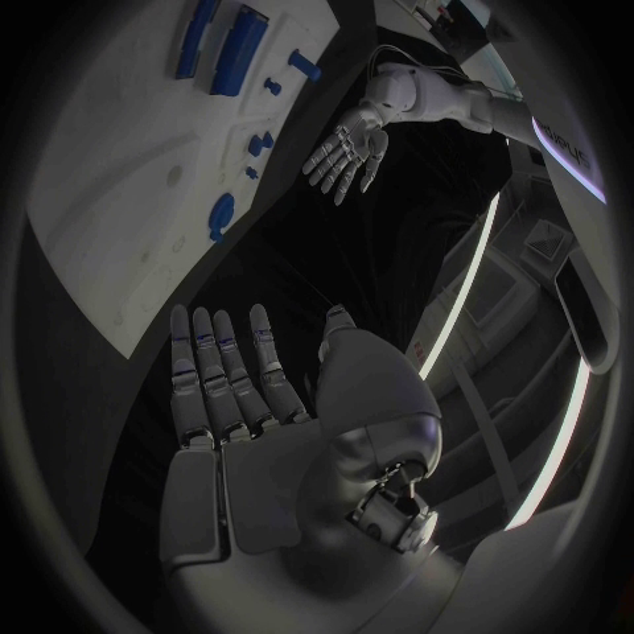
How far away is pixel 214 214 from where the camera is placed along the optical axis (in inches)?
8.90

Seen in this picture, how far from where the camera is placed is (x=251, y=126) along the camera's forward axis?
0.533 ft

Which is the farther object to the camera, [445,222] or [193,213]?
[445,222]

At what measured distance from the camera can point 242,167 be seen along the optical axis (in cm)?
21.9

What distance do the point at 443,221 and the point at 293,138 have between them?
1.172 m

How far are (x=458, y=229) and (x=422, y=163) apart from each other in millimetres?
596

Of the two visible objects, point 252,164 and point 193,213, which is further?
point 252,164

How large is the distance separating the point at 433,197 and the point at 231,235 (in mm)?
1206

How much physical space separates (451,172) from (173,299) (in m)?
1.575

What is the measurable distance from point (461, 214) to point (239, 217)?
60.22 inches

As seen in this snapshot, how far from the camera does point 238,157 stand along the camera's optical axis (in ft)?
0.625

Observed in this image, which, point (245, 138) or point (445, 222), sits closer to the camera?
point (245, 138)

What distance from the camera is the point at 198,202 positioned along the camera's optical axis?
0.175 m

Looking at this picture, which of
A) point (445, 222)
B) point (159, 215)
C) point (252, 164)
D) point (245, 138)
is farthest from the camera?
point (445, 222)

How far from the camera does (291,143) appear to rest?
0.340m

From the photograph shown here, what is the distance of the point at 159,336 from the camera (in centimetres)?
26.1

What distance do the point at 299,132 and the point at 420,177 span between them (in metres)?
0.926

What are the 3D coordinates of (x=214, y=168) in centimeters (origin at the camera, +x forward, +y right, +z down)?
(15.9, -11.1, -13.6)

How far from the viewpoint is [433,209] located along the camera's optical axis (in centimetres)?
92.9

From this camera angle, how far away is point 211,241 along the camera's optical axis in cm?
29.0

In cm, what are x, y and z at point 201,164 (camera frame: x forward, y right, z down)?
(13.4, -11.1, -12.3)

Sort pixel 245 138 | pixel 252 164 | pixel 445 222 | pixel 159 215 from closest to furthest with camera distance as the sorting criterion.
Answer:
pixel 159 215 < pixel 245 138 < pixel 252 164 < pixel 445 222

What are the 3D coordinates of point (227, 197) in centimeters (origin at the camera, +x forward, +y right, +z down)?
(22.6, -12.5, -14.2)
